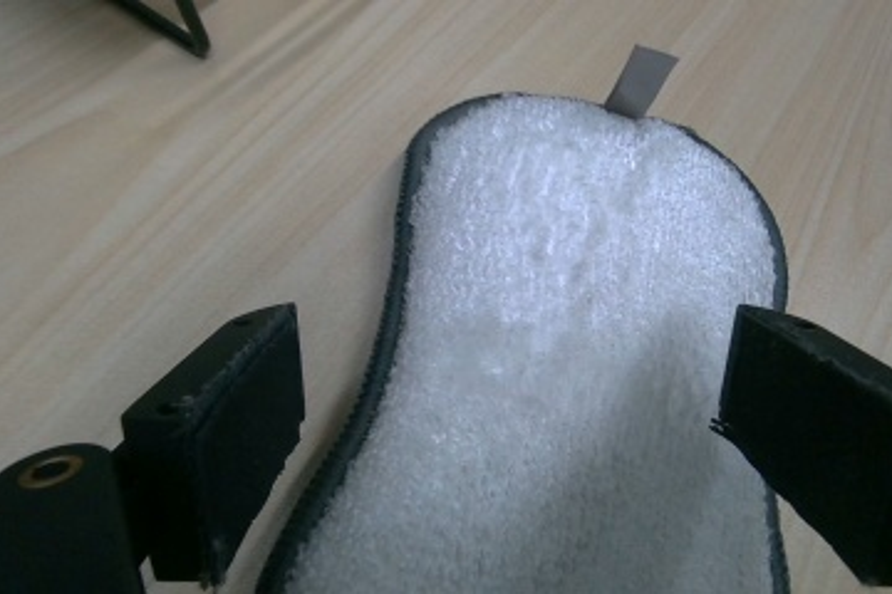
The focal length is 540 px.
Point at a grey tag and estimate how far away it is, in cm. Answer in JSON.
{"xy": [650, 65], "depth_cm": 13.6}
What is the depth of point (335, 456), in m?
0.109
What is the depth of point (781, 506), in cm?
11.5
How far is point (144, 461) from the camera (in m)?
0.060
